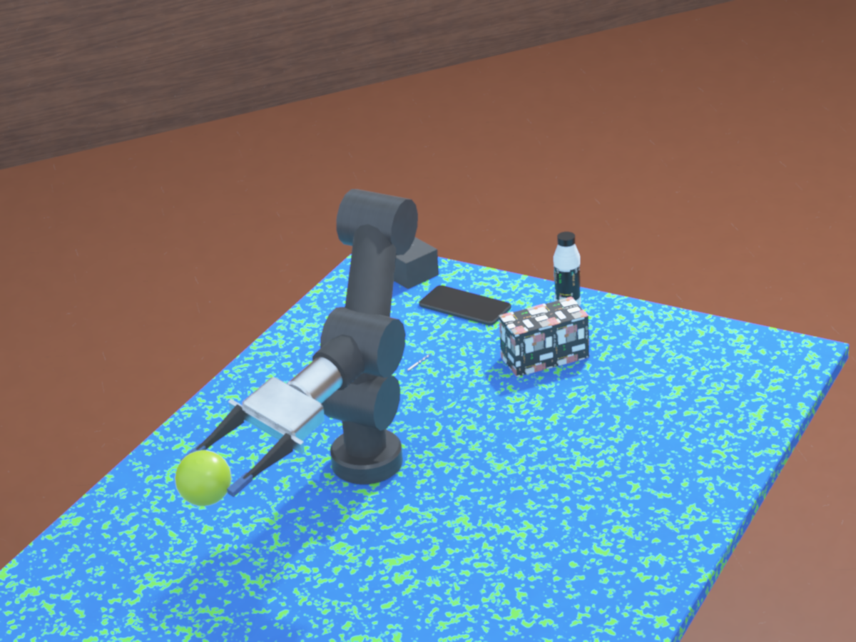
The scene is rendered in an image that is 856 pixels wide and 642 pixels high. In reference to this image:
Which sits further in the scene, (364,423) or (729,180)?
(729,180)

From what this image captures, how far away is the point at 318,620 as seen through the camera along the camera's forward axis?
7.596 feet

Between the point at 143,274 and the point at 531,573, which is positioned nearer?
the point at 531,573

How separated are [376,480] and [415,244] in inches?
24.72

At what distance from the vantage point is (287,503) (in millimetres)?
2535

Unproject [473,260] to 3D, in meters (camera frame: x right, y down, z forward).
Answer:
(0.115, -0.154, 4.452)

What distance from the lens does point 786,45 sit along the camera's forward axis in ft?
18.022

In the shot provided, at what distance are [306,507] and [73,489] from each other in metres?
1.330

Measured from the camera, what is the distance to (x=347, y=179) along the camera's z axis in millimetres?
4887

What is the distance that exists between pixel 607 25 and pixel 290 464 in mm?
3377

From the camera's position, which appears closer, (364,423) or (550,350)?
(364,423)

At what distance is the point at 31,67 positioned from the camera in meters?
4.971

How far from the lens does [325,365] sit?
230.5cm

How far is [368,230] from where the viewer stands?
243.5 centimetres

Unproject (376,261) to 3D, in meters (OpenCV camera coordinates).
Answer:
(-0.071, -0.082, 2.406)

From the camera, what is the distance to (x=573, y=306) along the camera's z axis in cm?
280.0

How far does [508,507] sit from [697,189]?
2.376m
